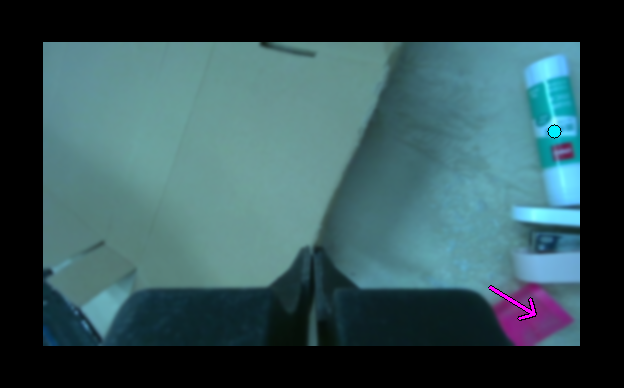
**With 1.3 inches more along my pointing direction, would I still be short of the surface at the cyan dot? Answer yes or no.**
yes

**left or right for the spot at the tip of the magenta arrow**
right

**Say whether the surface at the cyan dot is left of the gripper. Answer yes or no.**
no

